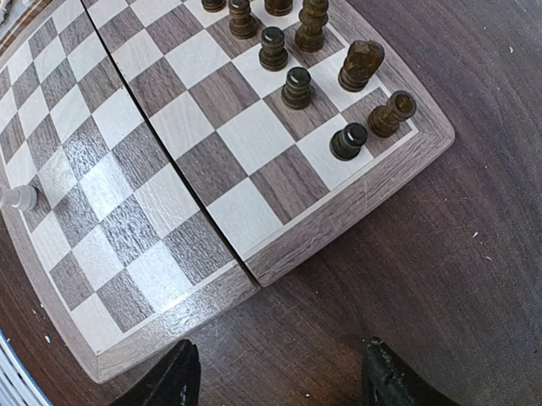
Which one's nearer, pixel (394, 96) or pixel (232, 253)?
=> Pixel (394, 96)
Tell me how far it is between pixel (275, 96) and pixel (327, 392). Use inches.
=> 7.6 inches
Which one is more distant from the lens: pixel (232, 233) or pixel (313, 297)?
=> Pixel (313, 297)
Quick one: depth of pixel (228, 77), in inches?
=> 5.8 inches
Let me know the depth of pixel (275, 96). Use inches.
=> 5.8 inches
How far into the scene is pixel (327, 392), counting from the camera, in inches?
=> 6.5 inches
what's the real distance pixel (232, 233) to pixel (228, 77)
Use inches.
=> 3.3 inches
